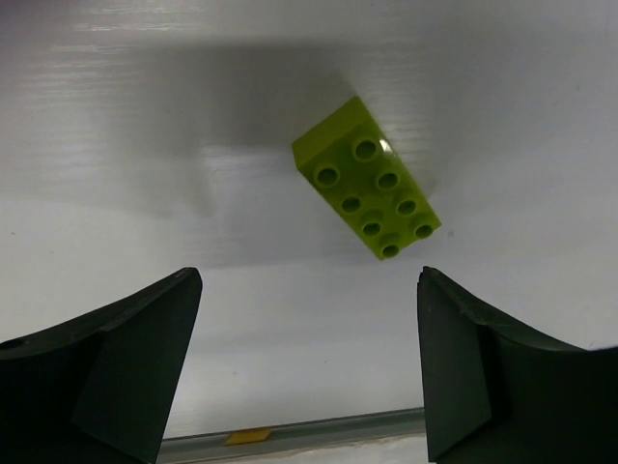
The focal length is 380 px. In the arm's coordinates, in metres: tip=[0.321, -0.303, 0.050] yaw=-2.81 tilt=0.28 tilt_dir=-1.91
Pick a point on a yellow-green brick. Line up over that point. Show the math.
Yellow-green brick: at (346, 159)
Going straight down, the gripper lands at: (283, 227)
Gap right in the picture: about 0.021 m
Gap up in the picture: about 0.045 m
Picture right, in the arm's axes = (cos(yaw), sin(yaw)) = (cos(-2.81), sin(-2.81)) = (-0.946, -0.326)
Picture up, in the arm's axes = (-sin(yaw), cos(yaw)) = (0.326, -0.946)
Move = gap right * picture right + gap up * picture up = 0.021 * (-0.946, -0.326) + 0.045 * (0.326, -0.946) = (-0.005, -0.049) m
Goal = tip + move = (0.321, -0.303) + (-0.005, -0.049) = (0.316, -0.352) m
Distance to move = sqrt((-0.005)^2 + (-0.049)^2) = 0.049 m
Already lined up (within 0.02 m)? 0.049 >= 0.02, so no
